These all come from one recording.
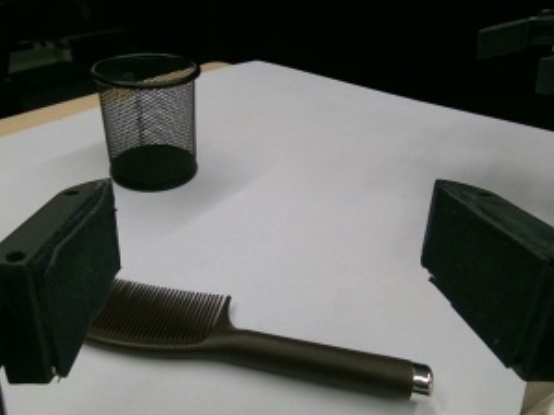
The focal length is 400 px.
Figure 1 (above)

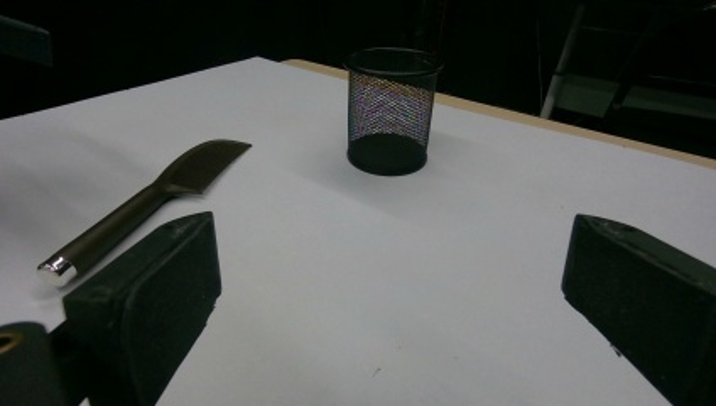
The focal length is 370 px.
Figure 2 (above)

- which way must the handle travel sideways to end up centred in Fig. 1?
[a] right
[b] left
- b
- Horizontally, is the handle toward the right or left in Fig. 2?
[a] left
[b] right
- a
